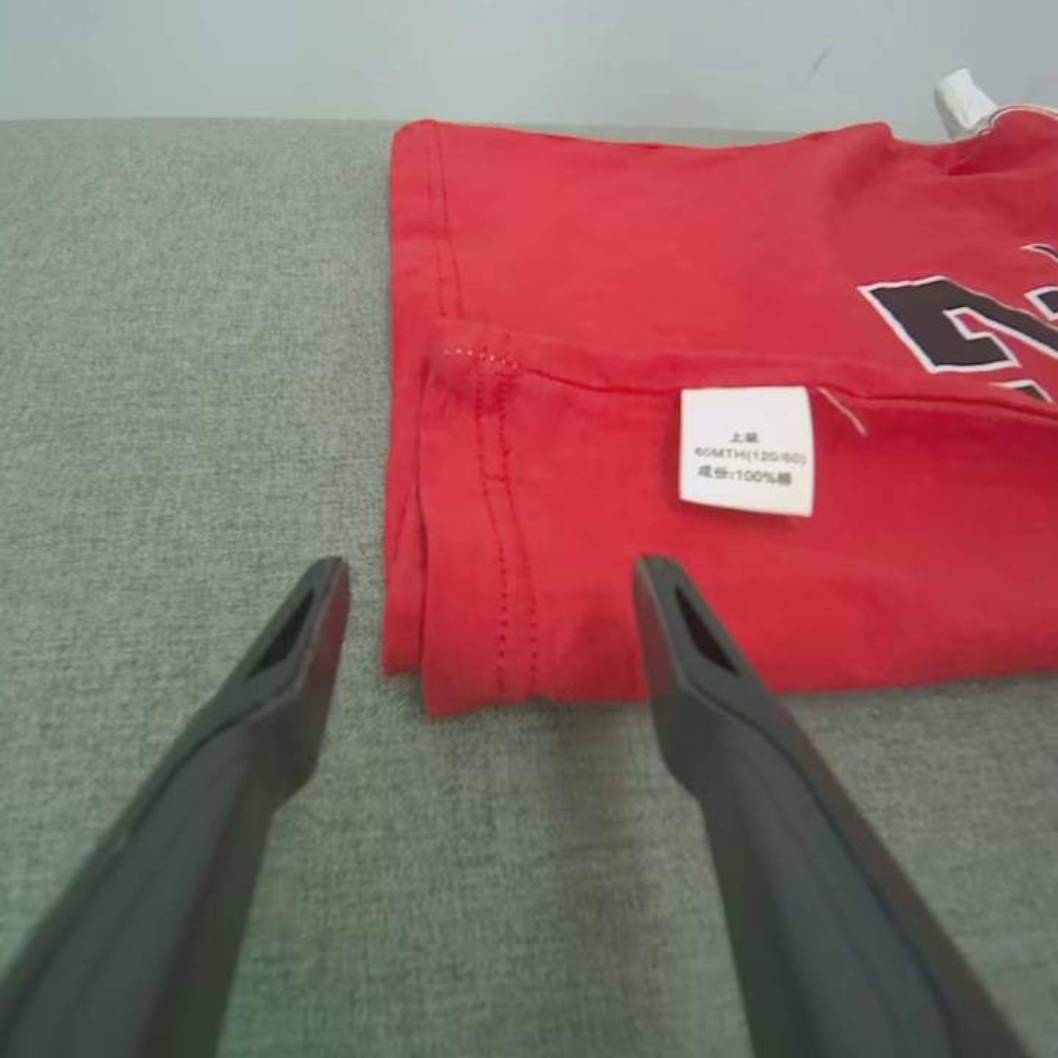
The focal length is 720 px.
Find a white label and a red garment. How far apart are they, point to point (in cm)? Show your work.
White label: at (747, 431), depth ≈ 14.1 cm
Red garment: at (1041, 534), depth ≈ 14.2 cm
Difference across the image ≈ 6.5 cm
Depth difference = 14.2 - 14.1 = 0.1 cm
Distance = √(difference across the image² + depth difference²) = √(6.5² + 0.1²) = 6.5 cm
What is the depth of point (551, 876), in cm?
10.6
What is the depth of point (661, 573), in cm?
9.7
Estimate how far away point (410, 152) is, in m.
0.24
